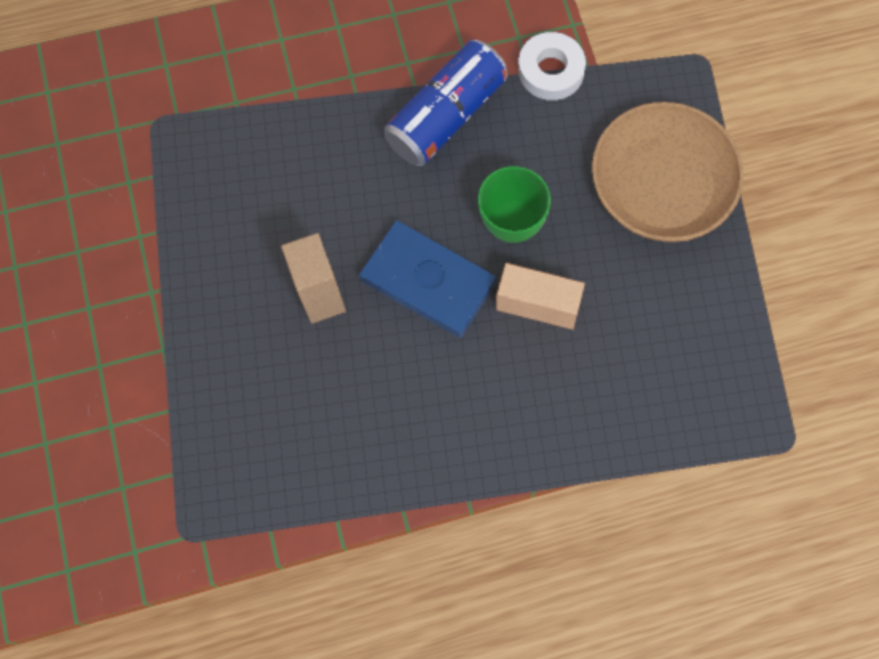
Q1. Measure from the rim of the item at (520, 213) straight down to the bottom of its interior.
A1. Approx. 5.2cm.

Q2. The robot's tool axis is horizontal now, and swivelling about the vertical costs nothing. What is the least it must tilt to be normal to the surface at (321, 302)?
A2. Approx. 0°.

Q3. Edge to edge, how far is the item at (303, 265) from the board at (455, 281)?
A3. Approx. 2.3cm.

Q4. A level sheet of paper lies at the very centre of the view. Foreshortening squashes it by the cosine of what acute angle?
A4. Approx. 18°.

